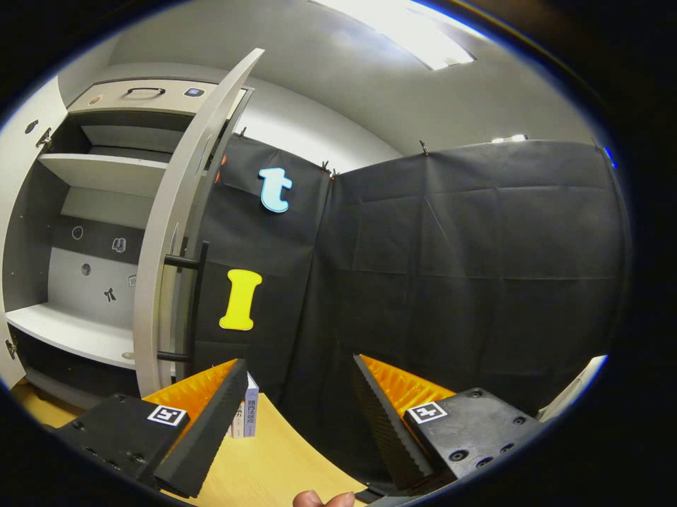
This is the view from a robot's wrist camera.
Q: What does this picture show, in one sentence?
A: It shows a gripper's view of an open light-coloured cabinet next to black fabric-covered walls decorated with two colourful letters.
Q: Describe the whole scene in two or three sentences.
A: A fisheye view shows a two-jawed gripper with orange and black fingers in front of an open cabinet with mostly bare shelves. Black fabric covers the walls beside it, with a blue letter t and a yellow letter I attached. Below are a yellowish surface with a book-like or box-like item standing on it and a person's fingertips at the bottom edge.
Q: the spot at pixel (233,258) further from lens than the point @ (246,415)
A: Yes.
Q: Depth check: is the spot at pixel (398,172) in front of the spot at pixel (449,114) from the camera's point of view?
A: Yes.
